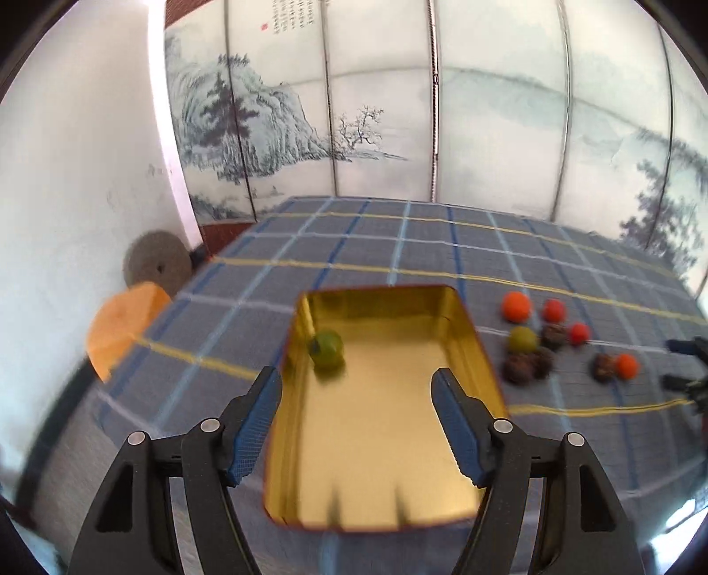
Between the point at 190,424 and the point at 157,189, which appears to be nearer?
the point at 190,424

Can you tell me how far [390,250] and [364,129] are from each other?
76.6cm

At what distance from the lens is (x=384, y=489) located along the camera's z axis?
176 mm

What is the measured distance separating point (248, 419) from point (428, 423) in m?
0.191

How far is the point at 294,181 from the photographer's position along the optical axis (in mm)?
1227

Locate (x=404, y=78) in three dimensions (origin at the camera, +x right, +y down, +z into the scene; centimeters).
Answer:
(17.5, -78.2, 71.3)

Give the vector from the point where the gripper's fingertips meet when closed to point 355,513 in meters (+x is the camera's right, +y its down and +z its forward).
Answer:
(0.001, 0.131, 0.032)

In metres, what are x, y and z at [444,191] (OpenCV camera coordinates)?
(0.332, -0.398, 0.908)

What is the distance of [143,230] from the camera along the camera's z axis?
119.6 centimetres

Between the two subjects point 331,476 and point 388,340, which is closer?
point 331,476

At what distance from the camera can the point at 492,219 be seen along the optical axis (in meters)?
0.571

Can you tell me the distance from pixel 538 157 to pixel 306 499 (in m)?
1.102

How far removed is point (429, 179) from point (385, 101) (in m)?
0.353

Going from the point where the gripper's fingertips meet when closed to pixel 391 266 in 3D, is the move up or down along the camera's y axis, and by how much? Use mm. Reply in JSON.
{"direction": "up", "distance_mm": 87}

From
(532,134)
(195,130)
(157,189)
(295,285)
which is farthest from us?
(157,189)

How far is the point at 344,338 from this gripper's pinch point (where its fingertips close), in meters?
0.178

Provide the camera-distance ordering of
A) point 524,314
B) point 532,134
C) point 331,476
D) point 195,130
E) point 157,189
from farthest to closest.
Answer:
point 157,189
point 195,130
point 532,134
point 524,314
point 331,476

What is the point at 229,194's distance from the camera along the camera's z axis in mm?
1345

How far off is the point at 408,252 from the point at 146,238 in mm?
1474

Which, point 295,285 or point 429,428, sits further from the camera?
point 295,285

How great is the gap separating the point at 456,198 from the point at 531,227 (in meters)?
0.422

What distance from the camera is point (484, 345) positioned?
28.5cm

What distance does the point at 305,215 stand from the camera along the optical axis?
2.021ft

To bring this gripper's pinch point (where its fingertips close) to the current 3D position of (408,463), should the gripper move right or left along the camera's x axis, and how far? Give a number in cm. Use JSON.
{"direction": "right", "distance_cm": 4.5}

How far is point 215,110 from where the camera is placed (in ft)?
3.337

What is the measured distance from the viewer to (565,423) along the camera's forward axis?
0.627ft

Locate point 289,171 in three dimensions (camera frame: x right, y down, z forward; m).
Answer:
(-0.319, -0.624, 1.202)
